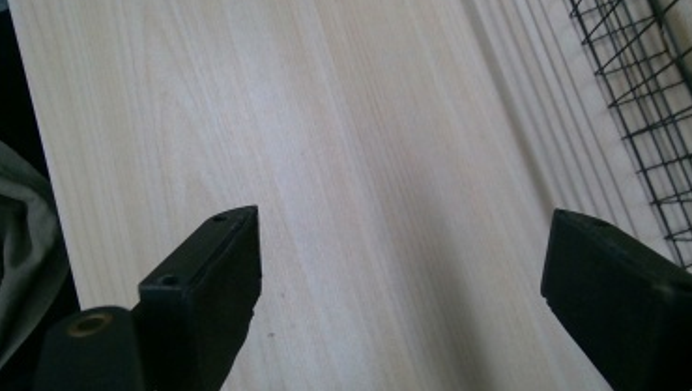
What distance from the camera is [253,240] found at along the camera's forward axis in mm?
93

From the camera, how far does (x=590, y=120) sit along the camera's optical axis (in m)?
0.156

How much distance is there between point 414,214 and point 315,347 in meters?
0.068

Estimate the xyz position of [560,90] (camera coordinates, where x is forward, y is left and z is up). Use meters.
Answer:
(0.159, -0.086, 0.042)

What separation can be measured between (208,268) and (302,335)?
0.108 meters

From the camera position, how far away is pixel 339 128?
0.175 meters

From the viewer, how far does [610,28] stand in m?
0.158

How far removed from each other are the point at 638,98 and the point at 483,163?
6.3 cm

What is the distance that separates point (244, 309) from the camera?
0.287ft

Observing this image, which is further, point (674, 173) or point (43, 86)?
point (43, 86)

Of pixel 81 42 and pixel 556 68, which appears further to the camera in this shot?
pixel 81 42

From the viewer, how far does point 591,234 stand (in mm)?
80

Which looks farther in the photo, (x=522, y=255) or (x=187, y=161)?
(x=187, y=161)

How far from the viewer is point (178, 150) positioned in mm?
188

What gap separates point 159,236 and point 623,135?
0.199 meters

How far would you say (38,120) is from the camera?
20.4cm

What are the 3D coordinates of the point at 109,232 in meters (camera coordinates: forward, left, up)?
(0.191, 0.109, -0.017)

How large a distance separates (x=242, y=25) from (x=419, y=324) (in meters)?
0.153

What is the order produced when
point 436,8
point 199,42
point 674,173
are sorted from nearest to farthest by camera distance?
1. point 674,173
2. point 436,8
3. point 199,42

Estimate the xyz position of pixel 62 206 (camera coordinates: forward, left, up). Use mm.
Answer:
(197, 134, -5)

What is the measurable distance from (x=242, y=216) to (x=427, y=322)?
0.099m

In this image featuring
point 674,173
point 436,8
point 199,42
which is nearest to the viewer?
point 674,173

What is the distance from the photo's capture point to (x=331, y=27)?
0.180 metres
